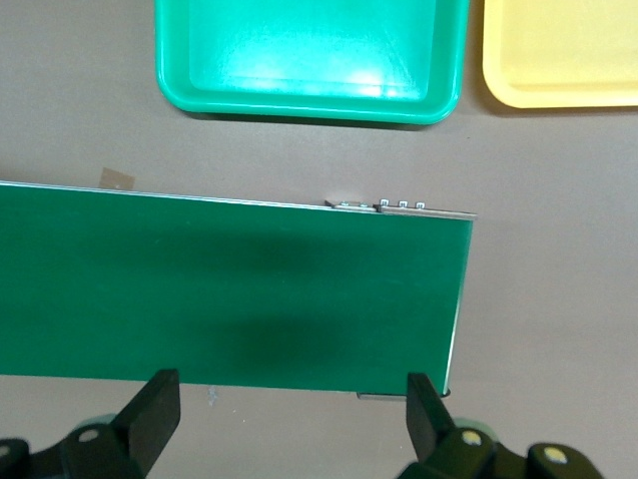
which one is more distant the spot at pixel (40, 263) or the spot at pixel (213, 462) spot at pixel (213, 462)
Is the spot at pixel (134, 456) farther from the camera than the spot at pixel (231, 425), or is it the other way around? spot at pixel (231, 425)
Looking at this photo, what's the depth of the spot at pixel (507, 94) in m? Just the number. 0.32
Say how far the spot at pixel (21, 209) is from the spot at pixel (40, 263). Use m. Just the number. 0.04
Which is the more faraway one, the spot at pixel (548, 444) or the spot at pixel (21, 209)? spot at pixel (21, 209)
